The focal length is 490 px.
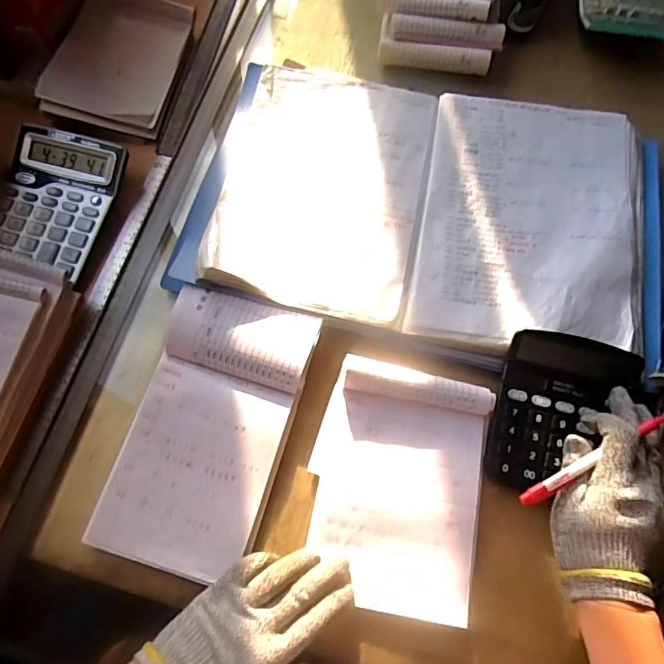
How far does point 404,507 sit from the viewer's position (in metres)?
0.428

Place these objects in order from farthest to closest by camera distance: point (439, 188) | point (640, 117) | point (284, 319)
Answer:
point (640, 117), point (439, 188), point (284, 319)

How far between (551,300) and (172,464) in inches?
15.39

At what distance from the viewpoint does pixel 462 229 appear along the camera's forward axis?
52.3 cm

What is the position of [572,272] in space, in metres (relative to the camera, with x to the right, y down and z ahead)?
(0.238, -0.059, 0.503)

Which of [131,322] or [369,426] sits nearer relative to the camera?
[369,426]

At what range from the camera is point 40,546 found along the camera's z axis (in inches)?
16.52

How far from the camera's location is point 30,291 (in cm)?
45.7

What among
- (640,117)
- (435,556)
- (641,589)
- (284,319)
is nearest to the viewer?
(641,589)

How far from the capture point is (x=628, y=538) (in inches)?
14.67

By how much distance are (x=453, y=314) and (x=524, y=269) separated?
91 mm

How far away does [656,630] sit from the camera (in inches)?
13.99

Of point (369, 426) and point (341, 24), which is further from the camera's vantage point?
point (341, 24)

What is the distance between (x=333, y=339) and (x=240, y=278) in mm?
107

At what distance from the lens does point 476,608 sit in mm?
425

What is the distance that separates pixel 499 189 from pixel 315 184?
201mm

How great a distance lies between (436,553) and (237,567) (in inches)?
6.59

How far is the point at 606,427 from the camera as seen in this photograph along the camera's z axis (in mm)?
404

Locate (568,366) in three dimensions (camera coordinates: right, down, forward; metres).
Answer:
(0.216, 0.032, 0.462)

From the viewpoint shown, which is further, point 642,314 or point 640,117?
point 640,117

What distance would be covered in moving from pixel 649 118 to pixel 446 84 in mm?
248

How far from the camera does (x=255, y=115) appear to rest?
1.884 ft

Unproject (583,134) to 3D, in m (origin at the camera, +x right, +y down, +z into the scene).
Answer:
(0.278, -0.219, 0.563)
